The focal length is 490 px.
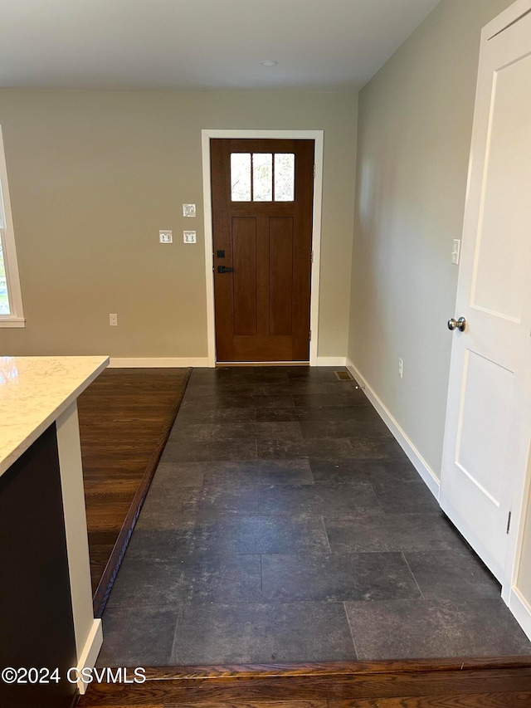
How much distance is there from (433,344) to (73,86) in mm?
3564

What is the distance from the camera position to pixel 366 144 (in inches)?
155

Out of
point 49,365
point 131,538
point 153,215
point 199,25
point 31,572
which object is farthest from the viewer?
point 153,215

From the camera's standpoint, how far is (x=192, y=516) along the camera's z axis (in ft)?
7.63

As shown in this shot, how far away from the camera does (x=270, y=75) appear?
3.68 metres

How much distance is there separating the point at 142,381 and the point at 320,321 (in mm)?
1737

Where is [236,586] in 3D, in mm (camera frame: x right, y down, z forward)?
(-112, 887, 1878)

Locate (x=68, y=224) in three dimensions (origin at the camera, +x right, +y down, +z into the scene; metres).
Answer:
(-1.75, -1.15, 4.38)

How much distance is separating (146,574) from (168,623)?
286mm

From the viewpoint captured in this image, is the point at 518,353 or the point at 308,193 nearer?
the point at 518,353

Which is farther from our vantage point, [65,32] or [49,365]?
[65,32]

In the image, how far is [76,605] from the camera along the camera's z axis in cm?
144

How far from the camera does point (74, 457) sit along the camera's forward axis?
1.44 m

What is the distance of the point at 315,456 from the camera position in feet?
9.60

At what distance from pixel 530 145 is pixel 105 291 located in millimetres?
3737

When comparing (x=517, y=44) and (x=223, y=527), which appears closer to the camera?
(x=517, y=44)

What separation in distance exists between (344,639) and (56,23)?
3296mm

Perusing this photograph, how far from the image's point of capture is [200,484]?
2611mm

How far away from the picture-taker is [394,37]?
2.91 meters

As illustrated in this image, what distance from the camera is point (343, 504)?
2.43 meters

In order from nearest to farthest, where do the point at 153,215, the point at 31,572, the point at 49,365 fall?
the point at 31,572, the point at 49,365, the point at 153,215

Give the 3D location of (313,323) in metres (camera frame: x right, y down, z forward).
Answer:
(0.45, -0.29, 4.68)

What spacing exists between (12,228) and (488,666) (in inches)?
180
